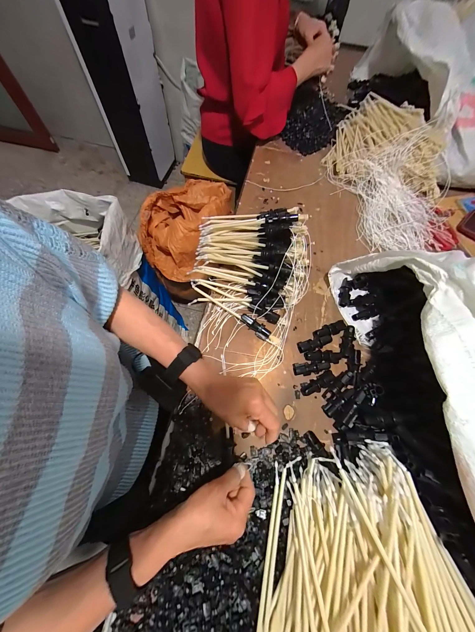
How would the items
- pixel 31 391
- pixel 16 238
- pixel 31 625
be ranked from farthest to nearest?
pixel 31 625, pixel 16 238, pixel 31 391

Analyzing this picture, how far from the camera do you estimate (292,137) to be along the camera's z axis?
2.254 feet

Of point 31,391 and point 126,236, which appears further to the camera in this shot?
point 126,236

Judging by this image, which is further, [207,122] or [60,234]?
[207,122]

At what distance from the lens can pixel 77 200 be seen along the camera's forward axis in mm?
633

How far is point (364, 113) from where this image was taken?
2.259ft

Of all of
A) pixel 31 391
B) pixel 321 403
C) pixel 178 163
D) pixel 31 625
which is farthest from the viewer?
pixel 178 163

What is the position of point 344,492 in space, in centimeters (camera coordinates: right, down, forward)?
(14.9, 24.7, 31.5)

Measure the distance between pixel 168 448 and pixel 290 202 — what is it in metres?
0.622

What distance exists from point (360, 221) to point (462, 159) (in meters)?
0.328

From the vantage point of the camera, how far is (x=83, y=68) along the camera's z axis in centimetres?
99.4

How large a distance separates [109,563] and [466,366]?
0.453 m

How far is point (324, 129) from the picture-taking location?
2.333 feet

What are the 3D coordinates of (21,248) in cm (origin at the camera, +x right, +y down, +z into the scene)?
(-18.2, -5.7, 18.9)

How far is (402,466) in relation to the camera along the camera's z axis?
300 mm

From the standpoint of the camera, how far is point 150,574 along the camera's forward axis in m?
0.236

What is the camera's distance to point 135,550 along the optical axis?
0.244 m

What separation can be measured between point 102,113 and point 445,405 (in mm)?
1784

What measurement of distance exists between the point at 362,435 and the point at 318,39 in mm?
1010

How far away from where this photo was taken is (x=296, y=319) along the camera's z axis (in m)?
0.472

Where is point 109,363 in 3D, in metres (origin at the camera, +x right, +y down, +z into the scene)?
(-0.130, 0.048, 0.229)

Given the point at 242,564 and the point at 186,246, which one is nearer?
the point at 242,564

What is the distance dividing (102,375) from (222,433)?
23.6cm
